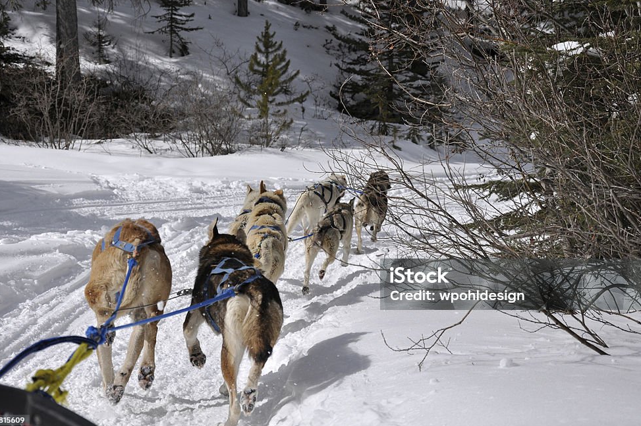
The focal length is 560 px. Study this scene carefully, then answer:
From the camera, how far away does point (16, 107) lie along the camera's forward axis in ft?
68.1

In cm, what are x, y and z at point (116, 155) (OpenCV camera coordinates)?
(-643, -180, 1765)

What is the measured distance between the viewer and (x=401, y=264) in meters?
6.08

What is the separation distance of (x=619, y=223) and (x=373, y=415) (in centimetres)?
217

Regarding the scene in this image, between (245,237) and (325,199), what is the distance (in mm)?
3763

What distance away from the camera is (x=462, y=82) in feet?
17.5

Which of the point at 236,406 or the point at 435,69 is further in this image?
the point at 435,69

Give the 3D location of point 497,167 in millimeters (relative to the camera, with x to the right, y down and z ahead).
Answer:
(1412, -366, 4506)

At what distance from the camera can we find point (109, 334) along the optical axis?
374 centimetres

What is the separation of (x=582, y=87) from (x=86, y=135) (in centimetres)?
1999

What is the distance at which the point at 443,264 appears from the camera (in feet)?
18.4

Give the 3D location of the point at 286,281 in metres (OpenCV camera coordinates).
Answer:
(-0.46, 0.93, 7.66)

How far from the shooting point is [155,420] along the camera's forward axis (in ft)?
13.2

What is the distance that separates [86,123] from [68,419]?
2100 centimetres

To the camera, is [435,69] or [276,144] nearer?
[435,69]

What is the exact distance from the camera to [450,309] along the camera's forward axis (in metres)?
5.74

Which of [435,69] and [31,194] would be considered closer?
[435,69]

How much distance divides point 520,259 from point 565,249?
37 centimetres

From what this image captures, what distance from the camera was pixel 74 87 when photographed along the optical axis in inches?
759

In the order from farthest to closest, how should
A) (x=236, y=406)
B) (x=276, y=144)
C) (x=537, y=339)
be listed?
1. (x=276, y=144)
2. (x=537, y=339)
3. (x=236, y=406)

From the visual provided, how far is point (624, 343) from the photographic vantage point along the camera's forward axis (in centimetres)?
435

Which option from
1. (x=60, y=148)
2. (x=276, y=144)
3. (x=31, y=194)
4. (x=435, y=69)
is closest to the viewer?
(x=435, y=69)

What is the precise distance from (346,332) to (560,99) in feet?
8.77
